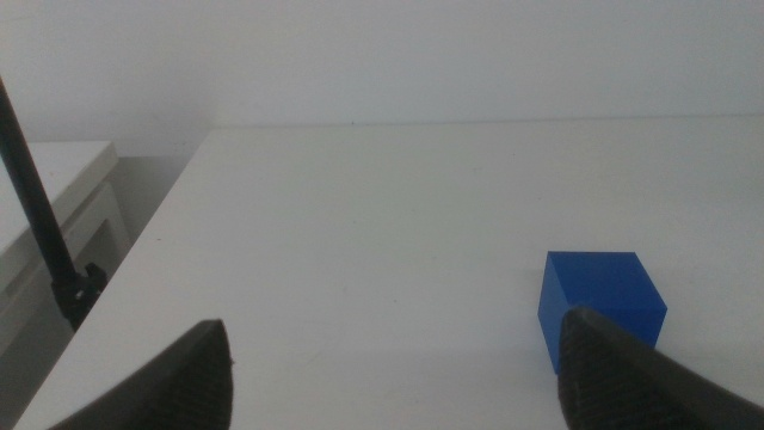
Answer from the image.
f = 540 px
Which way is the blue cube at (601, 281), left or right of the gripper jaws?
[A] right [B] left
[A]
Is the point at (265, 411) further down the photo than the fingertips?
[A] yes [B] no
[A]
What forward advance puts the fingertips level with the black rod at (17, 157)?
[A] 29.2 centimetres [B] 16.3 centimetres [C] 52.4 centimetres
[A]
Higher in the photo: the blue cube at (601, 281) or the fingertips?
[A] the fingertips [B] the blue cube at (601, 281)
[B]
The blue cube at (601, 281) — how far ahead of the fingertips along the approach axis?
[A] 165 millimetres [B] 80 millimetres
[A]
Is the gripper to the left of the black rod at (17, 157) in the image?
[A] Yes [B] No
[B]
